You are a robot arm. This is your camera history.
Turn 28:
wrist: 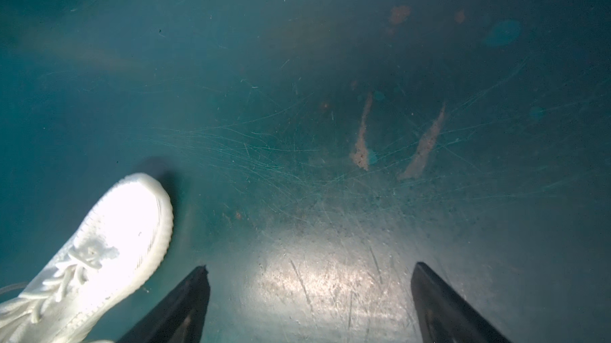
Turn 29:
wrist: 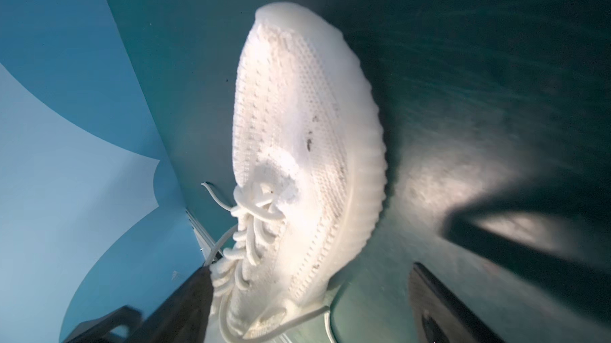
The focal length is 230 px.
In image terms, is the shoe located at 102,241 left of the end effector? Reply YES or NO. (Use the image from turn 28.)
YES

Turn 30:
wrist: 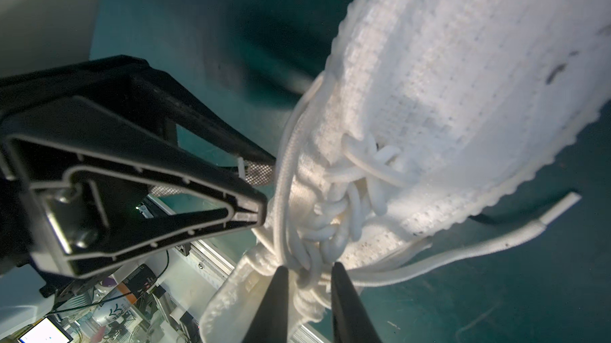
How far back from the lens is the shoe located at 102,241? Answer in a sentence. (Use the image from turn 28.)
From the lens, the shoe located at 102,241 is about 0.234 metres away.

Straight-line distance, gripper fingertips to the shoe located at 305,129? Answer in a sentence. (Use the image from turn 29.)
The distance from the fingertips to the shoe located at 305,129 is 0.057 metres.

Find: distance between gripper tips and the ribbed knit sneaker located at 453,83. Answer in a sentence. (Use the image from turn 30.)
Measured at the fingertips, my distance to the ribbed knit sneaker located at 453,83 is 0.088 metres.

